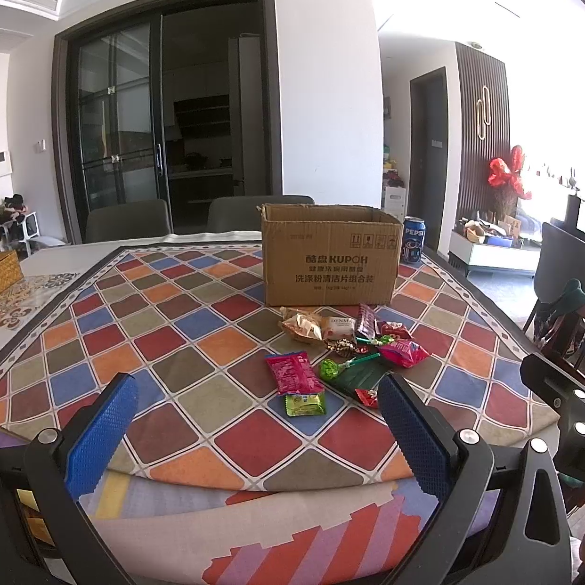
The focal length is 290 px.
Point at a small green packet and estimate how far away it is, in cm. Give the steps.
Position in the image: (305, 404)
Edges: (284, 406), (325, 403)
Size in pixels = sqrt((325 - 284)**2 + (406 - 403)**2) = 41 px
Real size ~ 4.4 cm
Distance from the camera = focal length * real size / size in pixels = 290 * 4.4 / 41 = 31.1 cm
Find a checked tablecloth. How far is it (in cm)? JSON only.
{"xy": [186, 331], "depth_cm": 44.3}
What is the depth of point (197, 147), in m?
3.39
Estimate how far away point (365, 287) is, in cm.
46.8
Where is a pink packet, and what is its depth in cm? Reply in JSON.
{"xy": [293, 373], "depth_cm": 33.0}
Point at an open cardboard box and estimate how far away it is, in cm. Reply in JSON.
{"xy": [328, 255], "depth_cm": 44.4}
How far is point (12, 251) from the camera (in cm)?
66.1
